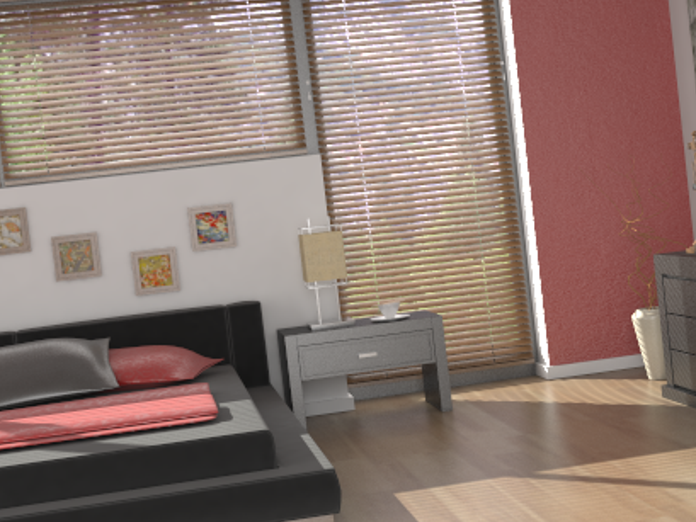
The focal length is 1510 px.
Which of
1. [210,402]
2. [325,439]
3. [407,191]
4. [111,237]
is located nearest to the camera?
[210,402]

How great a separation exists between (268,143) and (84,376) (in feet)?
5.48

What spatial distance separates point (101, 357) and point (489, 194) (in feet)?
7.14

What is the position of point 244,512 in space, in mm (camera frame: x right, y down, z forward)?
(-307, 750, 4530)

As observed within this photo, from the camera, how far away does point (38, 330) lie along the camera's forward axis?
6.67 m

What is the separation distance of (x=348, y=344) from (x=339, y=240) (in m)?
0.47

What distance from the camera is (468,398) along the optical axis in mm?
6957

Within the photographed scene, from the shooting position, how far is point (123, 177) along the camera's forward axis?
688 centimetres

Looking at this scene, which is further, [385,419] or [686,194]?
[686,194]

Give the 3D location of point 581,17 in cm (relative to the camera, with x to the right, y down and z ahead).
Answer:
(113, -118, 724)

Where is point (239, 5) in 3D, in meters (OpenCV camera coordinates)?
(-0.52, -1.22, 7.26)

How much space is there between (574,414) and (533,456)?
0.85 metres

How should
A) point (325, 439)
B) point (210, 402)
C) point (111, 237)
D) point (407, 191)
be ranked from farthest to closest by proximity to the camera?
point (407, 191), point (111, 237), point (325, 439), point (210, 402)

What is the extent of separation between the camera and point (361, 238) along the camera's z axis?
7.32 meters

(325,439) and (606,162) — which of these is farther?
(606,162)

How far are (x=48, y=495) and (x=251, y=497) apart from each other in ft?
2.02

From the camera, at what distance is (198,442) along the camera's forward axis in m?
4.67

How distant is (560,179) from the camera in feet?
23.8

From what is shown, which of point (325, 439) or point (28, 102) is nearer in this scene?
point (325, 439)

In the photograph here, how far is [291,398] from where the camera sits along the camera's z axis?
21.5 feet

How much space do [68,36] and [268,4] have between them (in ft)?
3.11

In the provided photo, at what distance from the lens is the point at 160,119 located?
23.6 feet

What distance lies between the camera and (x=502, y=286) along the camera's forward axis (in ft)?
24.3
